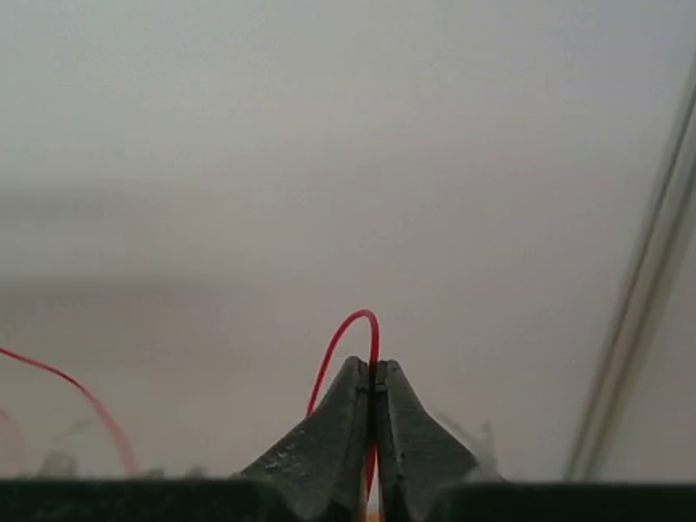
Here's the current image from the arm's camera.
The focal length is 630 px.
Depth of the spot at column 555, row 197 from the viewer? Answer in centimetres. Number only.
58.7
Camera distance of the spot at column 584, row 352? Answer in centimetres. Number only.
68.6
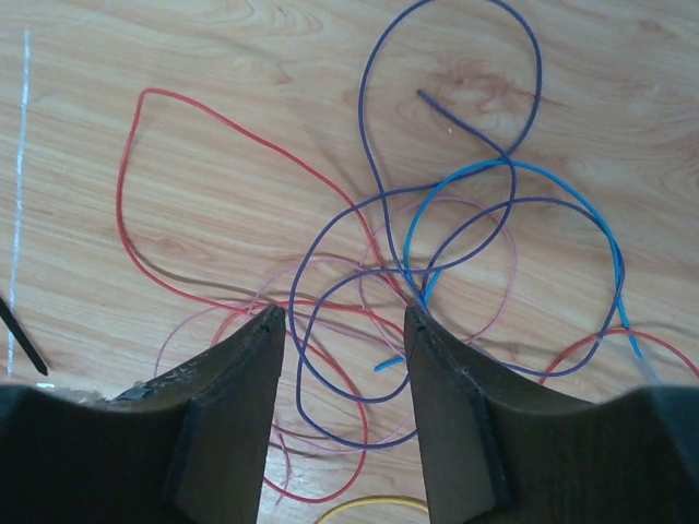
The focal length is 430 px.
Depth of the spot at column 49, row 234 from the viewer? Answer in centimetres. Number only.
20.7
Camera distance of the spot at column 683, row 201? Answer in centimetres. Number only.
19.4
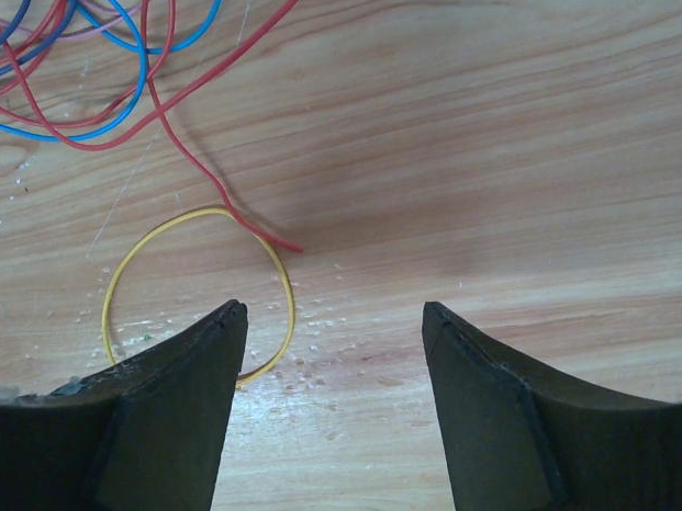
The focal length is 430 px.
Depth of the spot at column 66, row 260 from the viewer? Answer in centimetres. Number only.
17.1
Camera distance of the spot at column 279, row 469? Answer in centimetres. Number only.
19.0
